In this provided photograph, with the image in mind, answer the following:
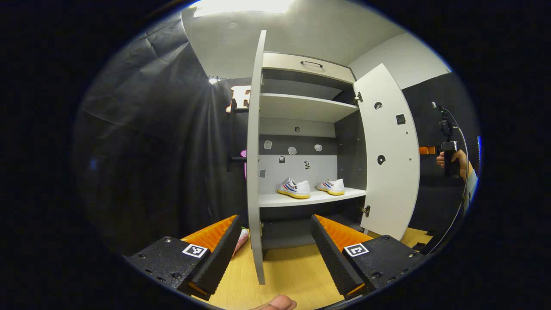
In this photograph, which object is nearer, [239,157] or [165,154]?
[165,154]

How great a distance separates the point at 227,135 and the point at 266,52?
2.303 ft

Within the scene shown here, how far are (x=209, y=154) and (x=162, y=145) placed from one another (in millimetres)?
477

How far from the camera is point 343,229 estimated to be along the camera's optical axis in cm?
10.0

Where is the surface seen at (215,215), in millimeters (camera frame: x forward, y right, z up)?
(914, -467, -535)

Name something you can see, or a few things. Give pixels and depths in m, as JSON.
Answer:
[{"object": "dark handle", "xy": [311, 64], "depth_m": 0.516}]

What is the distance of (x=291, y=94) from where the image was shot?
2.353 ft

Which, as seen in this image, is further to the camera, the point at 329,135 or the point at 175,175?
the point at 329,135

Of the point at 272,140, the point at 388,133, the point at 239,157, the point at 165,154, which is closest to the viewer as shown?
the point at 388,133

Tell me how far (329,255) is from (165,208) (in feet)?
2.238

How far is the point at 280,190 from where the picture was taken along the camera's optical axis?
0.575 metres

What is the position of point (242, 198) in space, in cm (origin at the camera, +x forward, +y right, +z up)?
(97.1, -24.0, -36.2)

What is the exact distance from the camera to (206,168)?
0.925m

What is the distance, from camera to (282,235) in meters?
0.490

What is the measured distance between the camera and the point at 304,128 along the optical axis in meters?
0.727

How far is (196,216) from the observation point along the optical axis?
0.729 meters

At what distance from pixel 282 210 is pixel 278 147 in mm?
384

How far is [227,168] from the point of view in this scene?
0.965 metres
